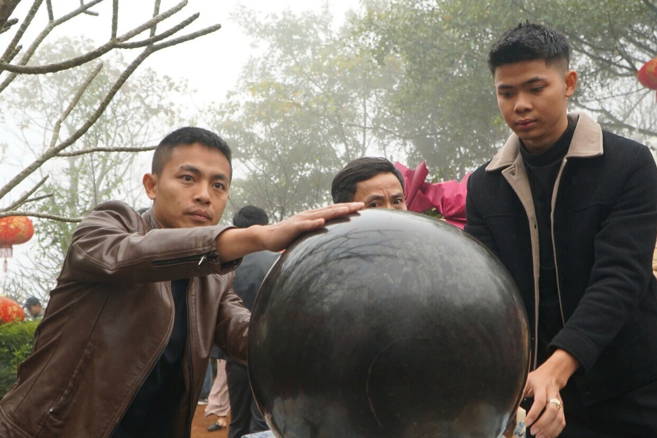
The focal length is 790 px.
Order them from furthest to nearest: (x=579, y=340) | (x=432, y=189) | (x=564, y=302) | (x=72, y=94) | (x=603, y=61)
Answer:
(x=72, y=94), (x=603, y=61), (x=432, y=189), (x=564, y=302), (x=579, y=340)

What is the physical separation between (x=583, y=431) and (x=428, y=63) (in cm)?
2013

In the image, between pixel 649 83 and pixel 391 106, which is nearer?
pixel 649 83

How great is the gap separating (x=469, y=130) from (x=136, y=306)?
21.9m

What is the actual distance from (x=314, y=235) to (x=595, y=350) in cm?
94

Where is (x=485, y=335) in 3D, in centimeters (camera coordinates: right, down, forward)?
(38, 28, 191)

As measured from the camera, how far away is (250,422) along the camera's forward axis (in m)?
6.58

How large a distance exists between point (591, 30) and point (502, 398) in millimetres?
17933

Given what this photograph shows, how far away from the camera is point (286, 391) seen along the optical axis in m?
1.96

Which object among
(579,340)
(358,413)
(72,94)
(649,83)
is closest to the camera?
(358,413)

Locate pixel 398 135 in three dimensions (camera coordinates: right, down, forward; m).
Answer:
(2.80, -3.35, 31.60)

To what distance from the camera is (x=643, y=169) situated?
8.80 ft

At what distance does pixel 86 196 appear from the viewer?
24.5 meters

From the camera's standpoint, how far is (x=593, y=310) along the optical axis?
2.40m

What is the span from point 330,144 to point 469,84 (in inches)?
436

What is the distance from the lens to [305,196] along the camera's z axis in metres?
30.8

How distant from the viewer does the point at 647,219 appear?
2.63 meters

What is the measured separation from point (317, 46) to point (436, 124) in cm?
1195

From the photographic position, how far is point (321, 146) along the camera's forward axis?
3225cm

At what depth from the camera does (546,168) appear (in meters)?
2.80

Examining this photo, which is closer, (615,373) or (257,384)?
(257,384)

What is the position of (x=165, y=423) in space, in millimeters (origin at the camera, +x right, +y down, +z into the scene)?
(-564, 711, 2748)

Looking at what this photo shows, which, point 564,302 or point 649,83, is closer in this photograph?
point 564,302
